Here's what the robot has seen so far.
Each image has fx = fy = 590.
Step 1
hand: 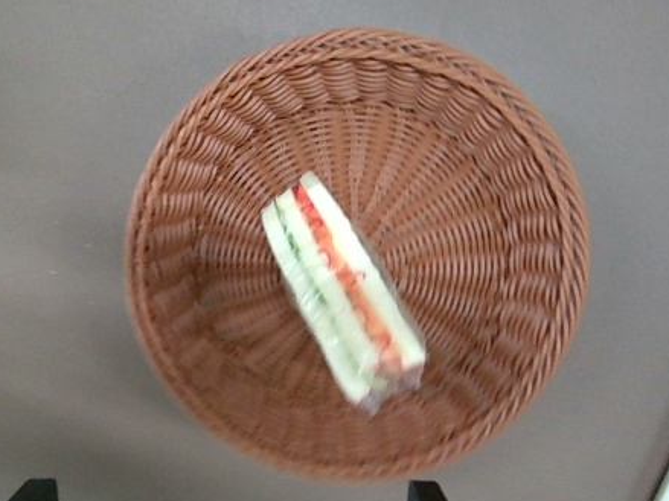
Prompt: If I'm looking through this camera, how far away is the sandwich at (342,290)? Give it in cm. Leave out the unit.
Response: 34.0

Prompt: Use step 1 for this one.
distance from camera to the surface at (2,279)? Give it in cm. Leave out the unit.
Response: 42.9

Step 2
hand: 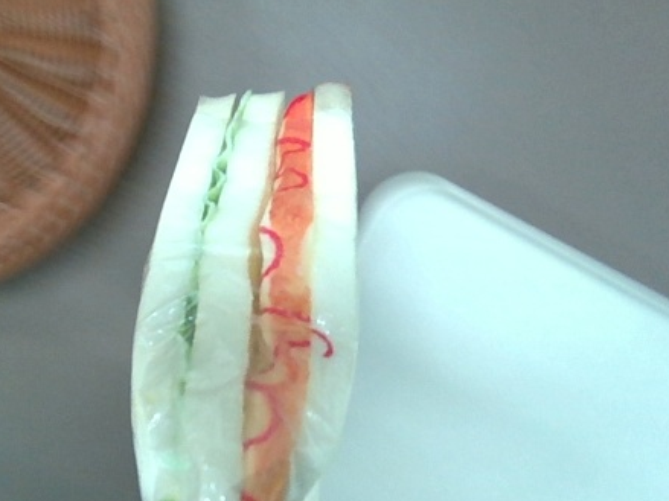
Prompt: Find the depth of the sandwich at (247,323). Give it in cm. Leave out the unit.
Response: 11.9

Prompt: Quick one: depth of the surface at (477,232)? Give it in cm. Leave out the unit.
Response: 36.1

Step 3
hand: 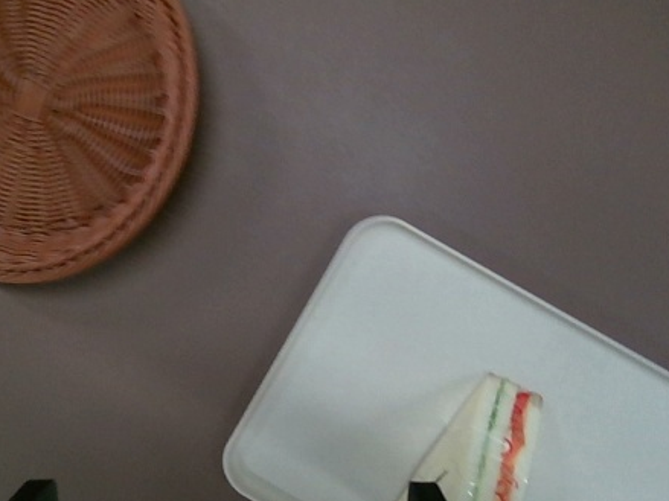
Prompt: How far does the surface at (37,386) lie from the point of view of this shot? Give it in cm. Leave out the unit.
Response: 49.5

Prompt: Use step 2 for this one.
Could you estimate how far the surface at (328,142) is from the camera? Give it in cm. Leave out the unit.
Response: 15.8

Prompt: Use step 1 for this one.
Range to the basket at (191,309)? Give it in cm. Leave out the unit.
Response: 41.6

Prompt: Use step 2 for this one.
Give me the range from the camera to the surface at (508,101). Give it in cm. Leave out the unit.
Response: 35.5

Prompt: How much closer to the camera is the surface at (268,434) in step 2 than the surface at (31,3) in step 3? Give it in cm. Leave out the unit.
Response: 36.8

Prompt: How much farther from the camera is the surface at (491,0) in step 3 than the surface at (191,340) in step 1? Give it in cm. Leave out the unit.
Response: 7.4

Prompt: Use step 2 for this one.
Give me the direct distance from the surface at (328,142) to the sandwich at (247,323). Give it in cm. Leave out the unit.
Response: 6.0

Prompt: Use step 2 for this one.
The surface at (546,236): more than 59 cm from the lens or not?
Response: no

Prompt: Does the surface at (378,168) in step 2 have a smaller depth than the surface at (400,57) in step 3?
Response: yes

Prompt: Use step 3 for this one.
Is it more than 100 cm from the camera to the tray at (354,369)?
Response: no

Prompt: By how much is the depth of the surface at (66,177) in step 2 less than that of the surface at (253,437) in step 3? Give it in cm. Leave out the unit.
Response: 17.0

